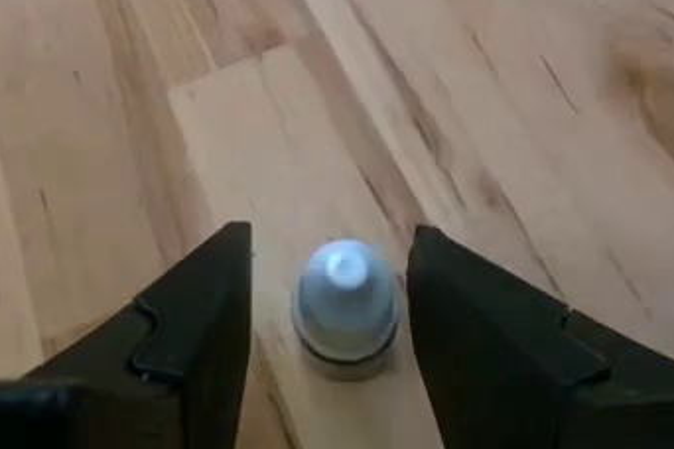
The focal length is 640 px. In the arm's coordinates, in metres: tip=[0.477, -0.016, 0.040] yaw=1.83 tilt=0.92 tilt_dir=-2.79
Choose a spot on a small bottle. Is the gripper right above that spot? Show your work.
Small bottle: pixel (367, 308)
Where the gripper would land: (341, 259)
Error right in the image ~ 0.003 m
Error up in the image ~ -0.010 m
Image right, in the arm's axes = (cos(yaw), sin(yaw)) = (cos(1.83), sin(1.83)) = (-0.256, 0.967)
Image up, in the arm's axes = (-sin(yaw), cos(yaw)) = (-0.967, -0.256)
Move = error right * image right + error up * image up = 0.003 * (-0.256, 0.967) + (-0.010) * (-0.967, -0.256) = (0.009, 0.005) m
Goal = tip + move = (0.477, -0.016) + (0.009, 0.005) = (0.486, -0.011) m
Distance to move = sqrt(0.009**2 + 0.005**2) = 0.010 m
Lined up (within 0.02 m)? 0.010 < 0.02, so yes
